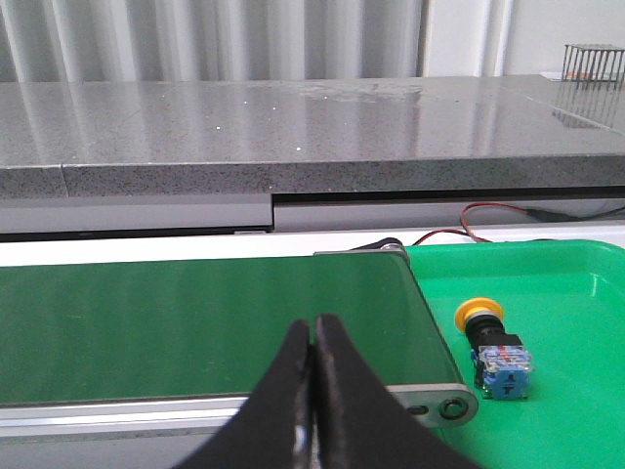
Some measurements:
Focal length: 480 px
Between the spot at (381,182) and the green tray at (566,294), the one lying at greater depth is the spot at (381,182).
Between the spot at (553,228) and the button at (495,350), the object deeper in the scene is the spot at (553,228).
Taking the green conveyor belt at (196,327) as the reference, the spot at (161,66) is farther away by 74 centimeters.
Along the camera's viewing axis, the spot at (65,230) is 57 centimeters out.
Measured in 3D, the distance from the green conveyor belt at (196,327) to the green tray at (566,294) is 35 centimeters.
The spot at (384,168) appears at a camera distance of 55 centimeters.
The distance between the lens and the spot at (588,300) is 45 centimeters.
